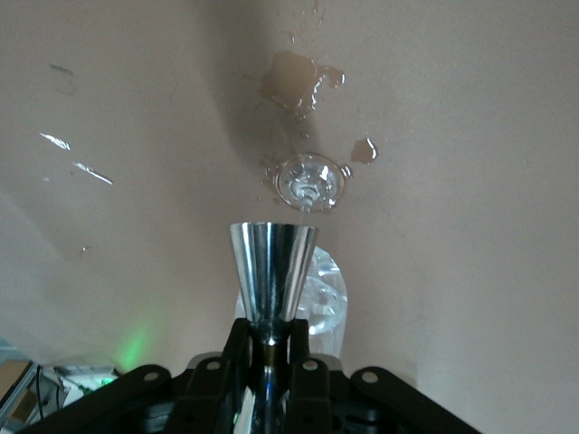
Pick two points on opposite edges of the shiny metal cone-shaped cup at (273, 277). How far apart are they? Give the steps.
Physical size ≈ 4.8 cm
Opposite edges: (273, 223), (273, 344)
Size in pixels = 344 - 223 = 121 px
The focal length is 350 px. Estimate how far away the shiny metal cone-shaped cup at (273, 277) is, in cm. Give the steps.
Depth = focal length * physical size / size in pixels = 350 * 4.8 / 121 = 13.9 cm
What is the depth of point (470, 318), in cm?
45.9
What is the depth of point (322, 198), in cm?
35.9
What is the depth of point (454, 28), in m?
0.246
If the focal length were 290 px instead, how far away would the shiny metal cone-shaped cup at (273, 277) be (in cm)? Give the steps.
Depth = focal length * physical size / size in pixels = 290 * 4.8 / 121 = 11.5 cm
